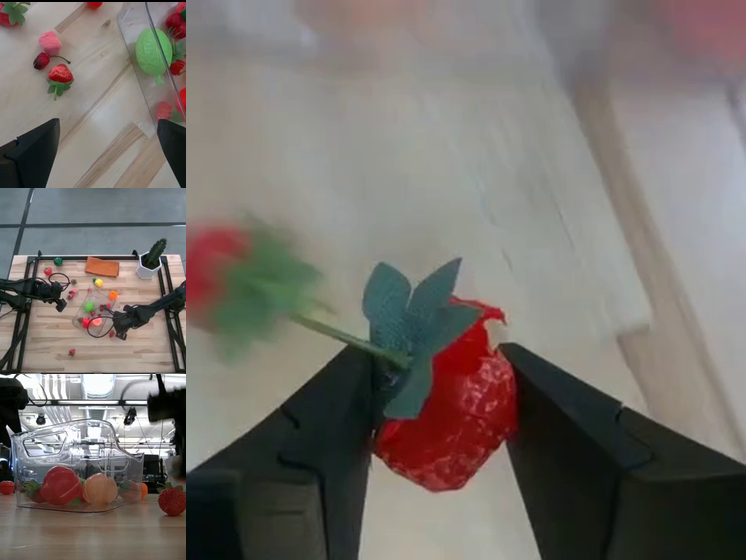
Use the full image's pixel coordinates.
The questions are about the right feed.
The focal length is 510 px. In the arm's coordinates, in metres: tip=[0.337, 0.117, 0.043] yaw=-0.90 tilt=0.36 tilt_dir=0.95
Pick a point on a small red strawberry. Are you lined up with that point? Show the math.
Small red strawberry: at (448, 420)
Where the gripper would land: (450, 366)
Offset right in the picture ~ 0.000 m
Offset up in the picture ~ -0.005 m
Picture right, in the arm's axes = (cos(yaw), sin(yaw)) = (cos(-0.90), sin(-0.90)) = (0.622, -0.783)
Picture up, in the arm's axes = (-sin(yaw), cos(yaw)) = (0.783, 0.622)
Move = offset right * picture right + offset up * picture up = 0.000 * (0.622, -0.783) + (-0.005) * (0.783, 0.622) = (-0.004, -0.003) m
Goal = tip + move = (0.337, 0.117) + (-0.004, -0.003) = (0.333, 0.114) m
Distance to move = sqrt((-0.004)**2 + (-0.003)**2) = 0.005 m
Lined up (within 0.02 m)? 0.005 < 0.02, so yes
